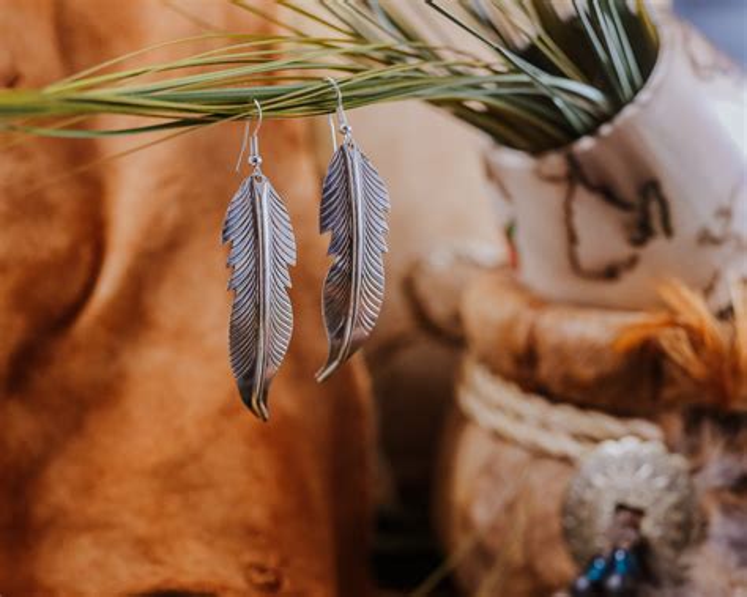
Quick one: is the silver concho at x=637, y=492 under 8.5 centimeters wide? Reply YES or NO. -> YES
